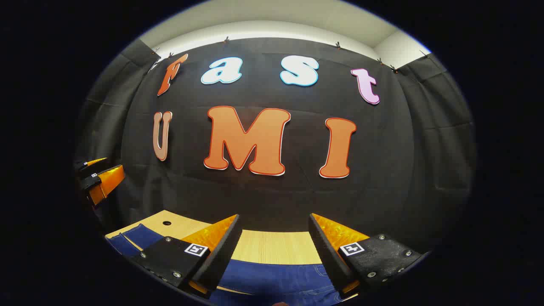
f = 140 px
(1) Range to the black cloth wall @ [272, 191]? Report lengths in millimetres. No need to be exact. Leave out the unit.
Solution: 584
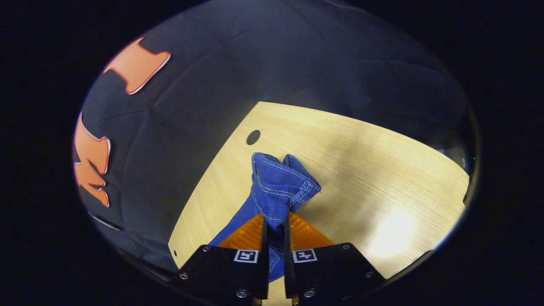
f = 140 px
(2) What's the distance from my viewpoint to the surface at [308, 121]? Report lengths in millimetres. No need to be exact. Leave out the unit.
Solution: 305
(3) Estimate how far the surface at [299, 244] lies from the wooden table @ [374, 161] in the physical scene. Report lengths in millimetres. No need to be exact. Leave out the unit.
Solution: 184
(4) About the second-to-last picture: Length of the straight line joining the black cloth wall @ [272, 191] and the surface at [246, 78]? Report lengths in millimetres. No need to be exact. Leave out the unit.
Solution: 627
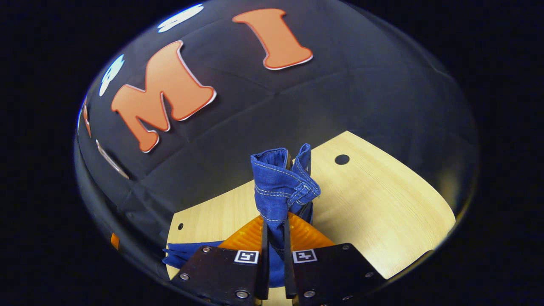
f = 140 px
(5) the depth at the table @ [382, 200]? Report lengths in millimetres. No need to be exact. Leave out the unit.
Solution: 259
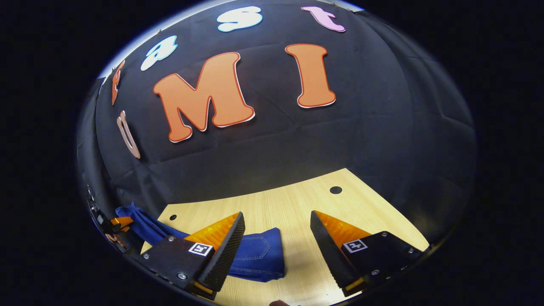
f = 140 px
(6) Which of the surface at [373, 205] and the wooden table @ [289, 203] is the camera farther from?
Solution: wooden table @ [289, 203]
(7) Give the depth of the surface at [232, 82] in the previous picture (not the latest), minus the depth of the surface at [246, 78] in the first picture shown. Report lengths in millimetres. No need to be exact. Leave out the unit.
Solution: -240
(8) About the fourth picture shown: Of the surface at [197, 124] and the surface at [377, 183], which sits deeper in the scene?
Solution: surface at [377, 183]
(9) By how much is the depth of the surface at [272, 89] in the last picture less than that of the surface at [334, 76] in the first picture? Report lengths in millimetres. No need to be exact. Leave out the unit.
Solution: 146
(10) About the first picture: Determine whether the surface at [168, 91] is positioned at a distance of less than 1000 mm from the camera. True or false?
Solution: True.
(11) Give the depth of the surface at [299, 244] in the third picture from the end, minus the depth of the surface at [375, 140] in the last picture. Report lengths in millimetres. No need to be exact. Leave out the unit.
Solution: -491
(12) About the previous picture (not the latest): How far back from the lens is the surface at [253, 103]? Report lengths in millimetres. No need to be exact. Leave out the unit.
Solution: 370
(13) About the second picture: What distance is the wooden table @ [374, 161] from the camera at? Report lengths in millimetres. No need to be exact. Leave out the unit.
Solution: 175
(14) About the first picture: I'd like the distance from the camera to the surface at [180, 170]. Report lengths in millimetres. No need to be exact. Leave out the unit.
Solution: 562
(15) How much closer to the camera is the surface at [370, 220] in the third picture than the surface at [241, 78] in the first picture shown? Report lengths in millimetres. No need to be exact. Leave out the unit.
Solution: 319
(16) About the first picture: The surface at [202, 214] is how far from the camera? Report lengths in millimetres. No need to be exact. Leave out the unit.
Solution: 593
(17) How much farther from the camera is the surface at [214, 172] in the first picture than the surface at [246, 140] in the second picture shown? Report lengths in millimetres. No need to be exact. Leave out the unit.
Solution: 141
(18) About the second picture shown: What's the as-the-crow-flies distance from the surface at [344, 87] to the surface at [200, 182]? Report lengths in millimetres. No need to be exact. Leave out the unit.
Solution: 771
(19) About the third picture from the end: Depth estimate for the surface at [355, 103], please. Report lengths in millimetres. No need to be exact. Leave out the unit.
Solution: 508
